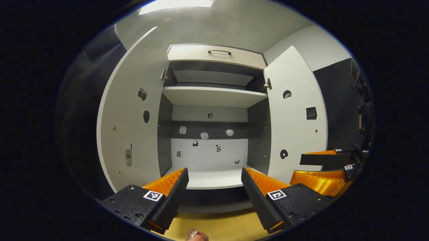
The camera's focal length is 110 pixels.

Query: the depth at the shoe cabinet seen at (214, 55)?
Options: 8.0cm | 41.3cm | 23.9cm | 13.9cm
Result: 41.3cm
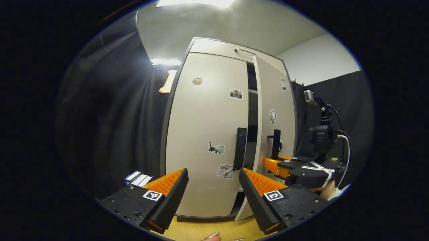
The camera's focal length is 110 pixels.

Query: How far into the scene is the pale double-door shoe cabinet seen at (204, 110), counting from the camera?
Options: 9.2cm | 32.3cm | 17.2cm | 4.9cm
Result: 32.3cm
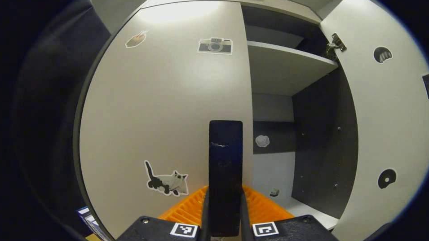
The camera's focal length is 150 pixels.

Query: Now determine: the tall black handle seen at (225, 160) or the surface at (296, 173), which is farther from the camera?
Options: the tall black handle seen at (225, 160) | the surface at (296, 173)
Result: the surface at (296, 173)
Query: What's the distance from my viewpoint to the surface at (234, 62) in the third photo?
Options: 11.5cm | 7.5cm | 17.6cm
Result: 17.6cm
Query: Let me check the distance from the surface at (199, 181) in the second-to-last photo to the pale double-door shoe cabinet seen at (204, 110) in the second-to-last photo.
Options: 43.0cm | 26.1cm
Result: 26.1cm
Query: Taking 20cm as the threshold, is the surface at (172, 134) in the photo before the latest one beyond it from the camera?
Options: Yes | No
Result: Yes
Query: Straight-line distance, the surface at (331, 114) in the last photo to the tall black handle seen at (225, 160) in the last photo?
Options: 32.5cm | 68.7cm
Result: 32.5cm
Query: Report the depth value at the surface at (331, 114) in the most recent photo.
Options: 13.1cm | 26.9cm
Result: 26.9cm
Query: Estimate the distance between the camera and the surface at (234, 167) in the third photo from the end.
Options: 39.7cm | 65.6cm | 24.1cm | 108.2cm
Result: 65.6cm
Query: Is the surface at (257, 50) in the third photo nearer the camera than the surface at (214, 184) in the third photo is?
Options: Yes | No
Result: No
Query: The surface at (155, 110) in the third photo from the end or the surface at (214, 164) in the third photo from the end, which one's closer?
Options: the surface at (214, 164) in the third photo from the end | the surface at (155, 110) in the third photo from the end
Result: the surface at (155, 110) in the third photo from the end
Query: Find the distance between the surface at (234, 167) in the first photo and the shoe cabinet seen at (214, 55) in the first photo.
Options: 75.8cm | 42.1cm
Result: 75.8cm
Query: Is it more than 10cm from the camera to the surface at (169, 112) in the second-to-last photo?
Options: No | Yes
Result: Yes
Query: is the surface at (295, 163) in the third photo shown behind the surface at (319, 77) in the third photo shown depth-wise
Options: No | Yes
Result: Yes
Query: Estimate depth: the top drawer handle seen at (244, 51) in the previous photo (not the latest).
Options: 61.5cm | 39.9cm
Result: 39.9cm
